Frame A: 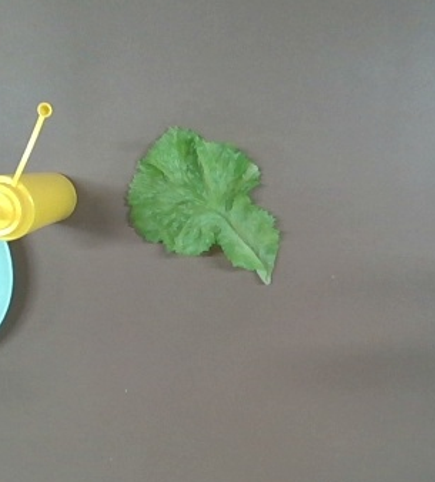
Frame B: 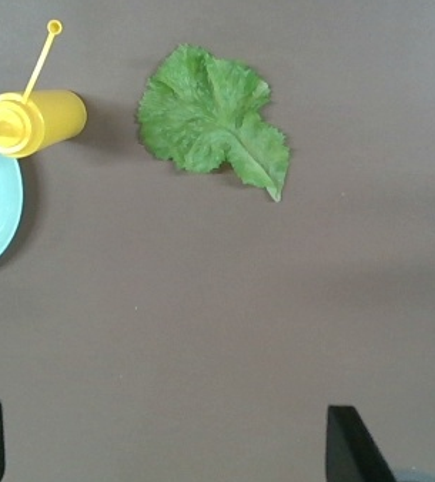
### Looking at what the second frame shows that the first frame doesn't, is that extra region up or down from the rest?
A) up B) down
B) down

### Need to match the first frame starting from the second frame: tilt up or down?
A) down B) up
B) up

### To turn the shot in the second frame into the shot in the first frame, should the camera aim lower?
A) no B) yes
A) no

